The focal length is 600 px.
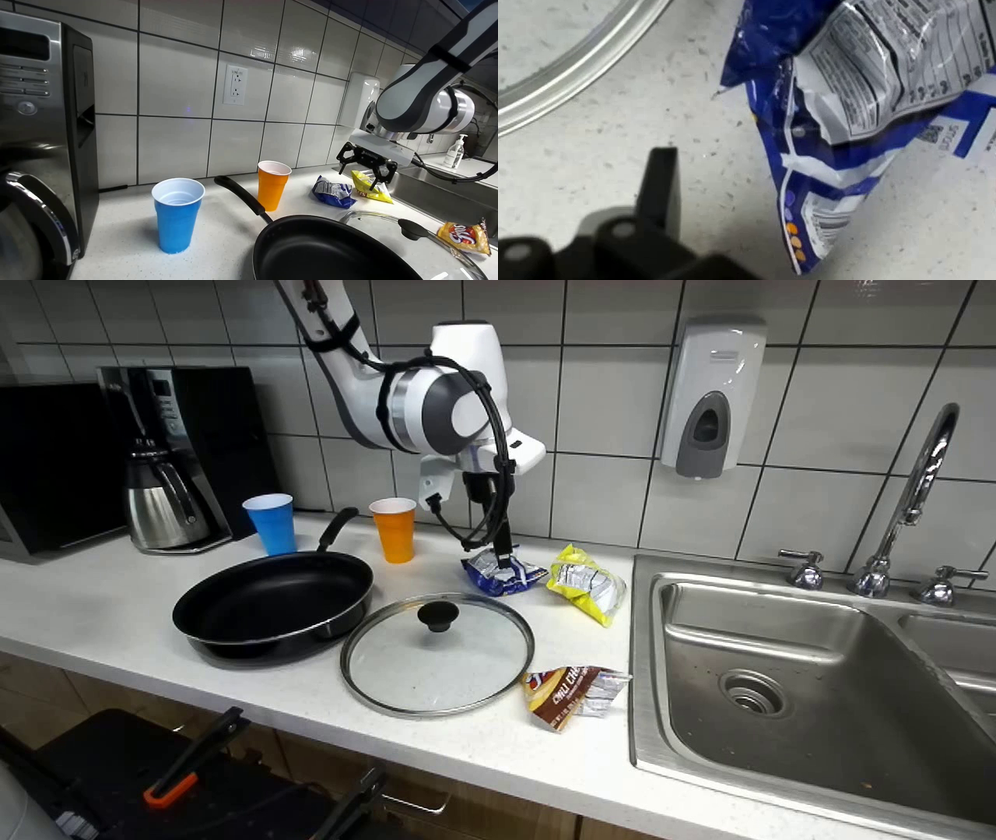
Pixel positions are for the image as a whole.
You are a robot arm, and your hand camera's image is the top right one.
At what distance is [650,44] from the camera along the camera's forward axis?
0.729 ft

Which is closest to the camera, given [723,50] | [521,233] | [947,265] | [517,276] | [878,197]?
[517,276]

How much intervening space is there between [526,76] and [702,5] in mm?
70

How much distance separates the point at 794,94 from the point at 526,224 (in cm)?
12.8

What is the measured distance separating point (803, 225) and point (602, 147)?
8.6 cm

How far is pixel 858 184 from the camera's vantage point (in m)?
0.22

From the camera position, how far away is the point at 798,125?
0.740 feet

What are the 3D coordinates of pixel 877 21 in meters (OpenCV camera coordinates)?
(0.044, -0.040, 0.201)

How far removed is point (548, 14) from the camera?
0.21 meters

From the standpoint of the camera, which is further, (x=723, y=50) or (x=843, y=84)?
(x=723, y=50)

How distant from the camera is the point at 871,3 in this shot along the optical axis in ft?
0.65

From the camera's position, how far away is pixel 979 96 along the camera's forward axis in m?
0.21

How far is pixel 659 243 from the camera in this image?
109 mm

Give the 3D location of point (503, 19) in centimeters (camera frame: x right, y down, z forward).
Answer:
(-8.5, -4.2, 20.4)

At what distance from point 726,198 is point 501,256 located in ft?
0.55

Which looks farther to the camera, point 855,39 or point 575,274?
point 855,39

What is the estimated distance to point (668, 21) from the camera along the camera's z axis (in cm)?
21.8
